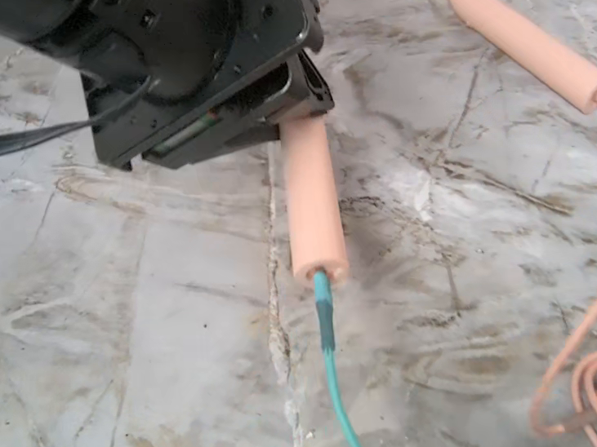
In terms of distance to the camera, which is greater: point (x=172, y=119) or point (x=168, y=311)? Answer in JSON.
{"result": "point (x=168, y=311)"}
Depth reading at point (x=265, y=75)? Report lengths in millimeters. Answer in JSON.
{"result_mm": 202}
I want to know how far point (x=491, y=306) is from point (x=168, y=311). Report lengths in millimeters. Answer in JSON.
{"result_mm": 175}
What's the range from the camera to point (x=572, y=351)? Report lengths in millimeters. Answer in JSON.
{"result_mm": 250}
